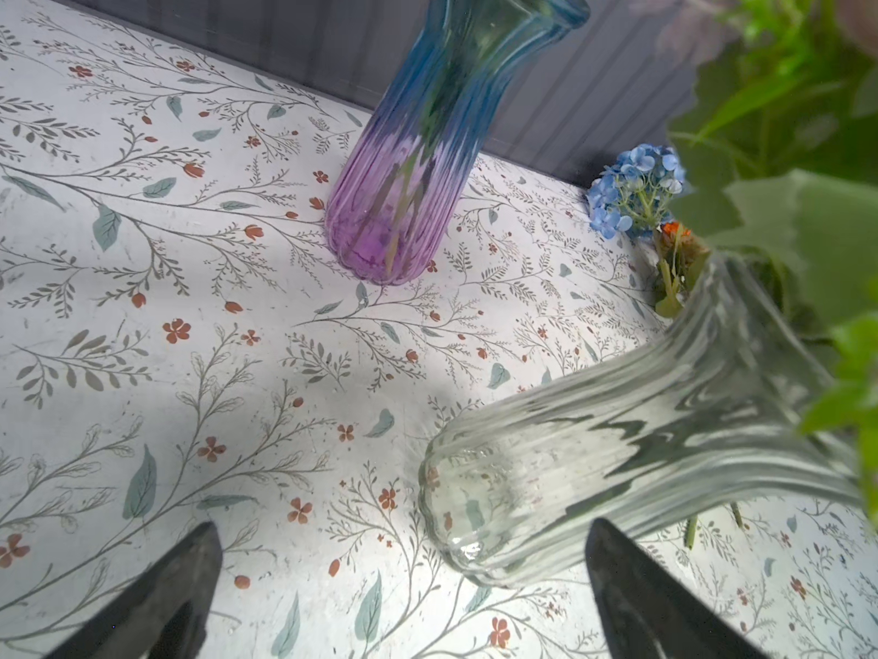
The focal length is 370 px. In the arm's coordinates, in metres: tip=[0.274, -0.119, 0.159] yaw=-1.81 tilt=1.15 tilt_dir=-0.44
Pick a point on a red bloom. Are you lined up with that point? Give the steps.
Red bloom: pixel (209, 451)
Going straight down, the gripper lands at: (292, 588)
Error right in the image ≈ -0.059 m
Error up in the image ≈ 0.062 m
Image right, in the arm's axes = (cos(yaw), sin(yaw)) = (cos(-1.81), sin(-1.81)) = (-0.237, -0.972)
Image up, in the arm's axes = (-sin(yaw), cos(yaw)) = (0.972, -0.237)
Move = error right × image right + error up × image up = -0.059 × (-0.237, -0.972) + 0.062 × (0.972, -0.237) = (0.074, 0.043) m
Goal = tip + move = (0.274, -0.119) + (0.074, 0.043) = (0.348, -0.076) m
Length of the move = √(0.074² + 0.043²) = 0.086 m
Lined up (within 0.02 m)? 0.086 ≥ 0.02, so no
